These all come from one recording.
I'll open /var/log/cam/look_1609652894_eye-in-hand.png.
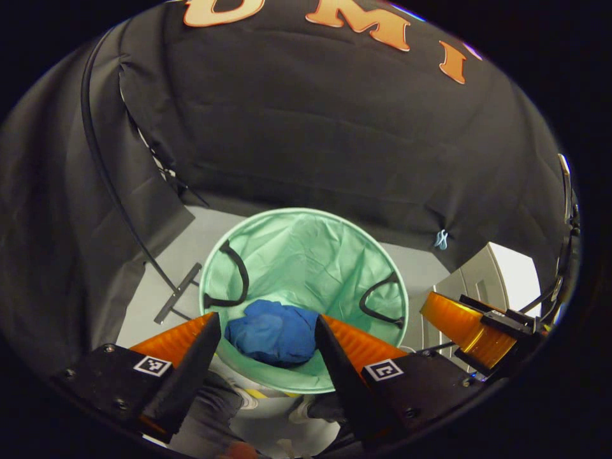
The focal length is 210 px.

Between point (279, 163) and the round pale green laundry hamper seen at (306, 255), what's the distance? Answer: 45.2 cm
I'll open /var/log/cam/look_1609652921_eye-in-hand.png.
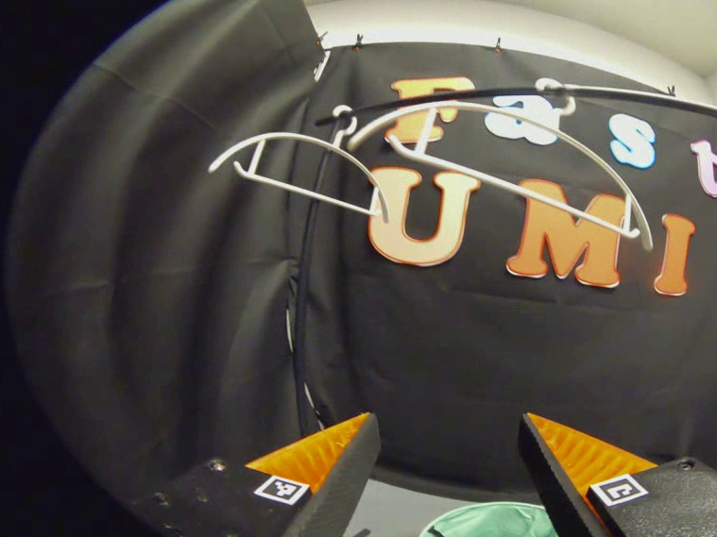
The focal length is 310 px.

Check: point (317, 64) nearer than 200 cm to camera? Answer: Yes
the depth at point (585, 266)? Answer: 64.3 cm
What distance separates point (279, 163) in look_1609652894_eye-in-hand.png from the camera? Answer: 74.7 cm
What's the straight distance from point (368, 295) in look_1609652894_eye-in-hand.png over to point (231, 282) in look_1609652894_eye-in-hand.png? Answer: 26.5 cm
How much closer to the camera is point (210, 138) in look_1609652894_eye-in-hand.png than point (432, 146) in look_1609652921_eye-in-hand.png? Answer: 17.6 cm
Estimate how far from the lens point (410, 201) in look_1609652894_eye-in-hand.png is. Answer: 87.7 cm
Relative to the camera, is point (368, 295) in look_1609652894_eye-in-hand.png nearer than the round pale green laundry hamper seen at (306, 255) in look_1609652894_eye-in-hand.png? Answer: Yes
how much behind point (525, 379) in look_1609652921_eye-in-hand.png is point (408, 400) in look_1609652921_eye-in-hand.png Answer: 14.3 cm
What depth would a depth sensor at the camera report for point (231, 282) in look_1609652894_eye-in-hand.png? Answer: 34.7 cm
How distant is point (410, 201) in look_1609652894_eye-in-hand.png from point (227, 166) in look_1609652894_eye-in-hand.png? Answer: 83.7 cm
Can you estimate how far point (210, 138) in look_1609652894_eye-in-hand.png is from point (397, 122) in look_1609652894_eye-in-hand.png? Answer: 68.6 cm
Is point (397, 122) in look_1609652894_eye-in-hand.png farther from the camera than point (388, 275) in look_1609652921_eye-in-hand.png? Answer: No
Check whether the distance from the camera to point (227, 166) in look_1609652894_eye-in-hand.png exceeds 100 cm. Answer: No
